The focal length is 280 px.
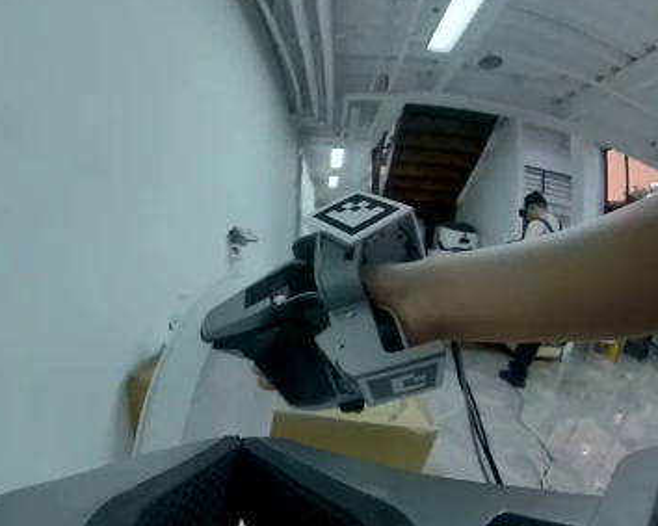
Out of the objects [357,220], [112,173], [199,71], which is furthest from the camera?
[199,71]

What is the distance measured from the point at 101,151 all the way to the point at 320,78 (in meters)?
2.549

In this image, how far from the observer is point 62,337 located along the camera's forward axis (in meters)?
0.376

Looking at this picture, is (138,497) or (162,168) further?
(162,168)

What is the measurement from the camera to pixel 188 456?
71 millimetres

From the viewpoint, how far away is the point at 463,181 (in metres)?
4.424

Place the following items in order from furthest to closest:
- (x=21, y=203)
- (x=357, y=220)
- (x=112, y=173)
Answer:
(x=112, y=173), (x=21, y=203), (x=357, y=220)

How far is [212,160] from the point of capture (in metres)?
1.131

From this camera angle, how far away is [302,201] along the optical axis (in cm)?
437.5

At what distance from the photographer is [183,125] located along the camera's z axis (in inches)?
33.67

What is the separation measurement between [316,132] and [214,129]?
10.901 ft

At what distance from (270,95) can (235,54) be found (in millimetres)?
870

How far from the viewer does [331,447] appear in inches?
22.12

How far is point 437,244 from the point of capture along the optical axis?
408.0 cm

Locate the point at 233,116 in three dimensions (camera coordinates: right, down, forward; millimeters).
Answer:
(-454, -788, 1361)

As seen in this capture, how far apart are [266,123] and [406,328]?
2.281 meters

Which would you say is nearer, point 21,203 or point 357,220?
point 357,220

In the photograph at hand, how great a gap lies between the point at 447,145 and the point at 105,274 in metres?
4.315

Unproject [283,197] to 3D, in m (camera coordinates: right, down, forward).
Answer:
(-0.450, -0.684, 2.928)

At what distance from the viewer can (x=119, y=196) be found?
1.836 feet

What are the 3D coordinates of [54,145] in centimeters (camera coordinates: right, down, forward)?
(-48.9, -25.1, 35.5)

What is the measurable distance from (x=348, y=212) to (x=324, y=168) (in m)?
5.108

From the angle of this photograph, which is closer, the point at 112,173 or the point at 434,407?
the point at 112,173
